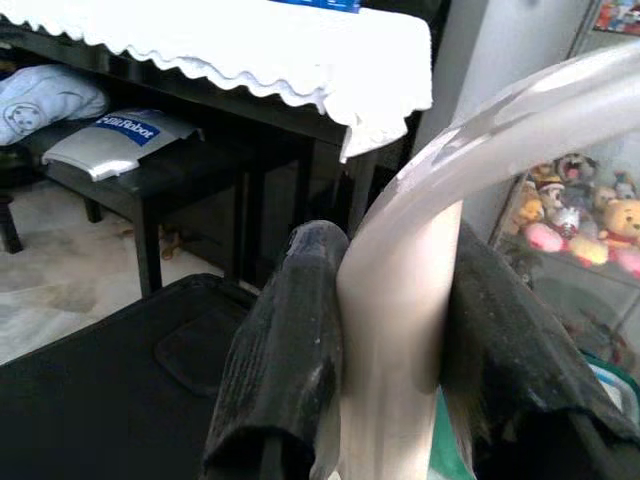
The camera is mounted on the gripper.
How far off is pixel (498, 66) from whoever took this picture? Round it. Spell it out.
Ninety-six centimetres.
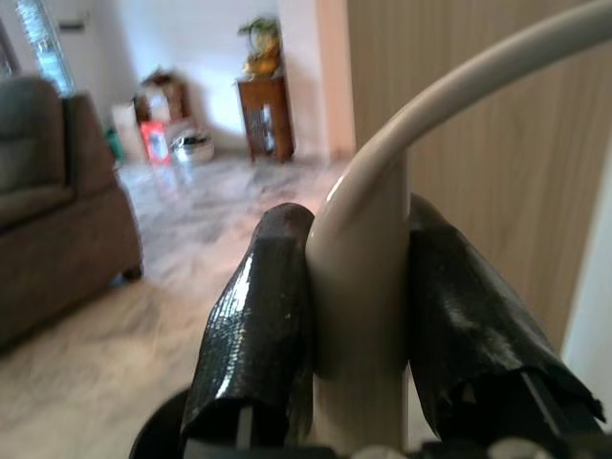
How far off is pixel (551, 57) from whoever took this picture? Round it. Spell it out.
Seven centimetres.
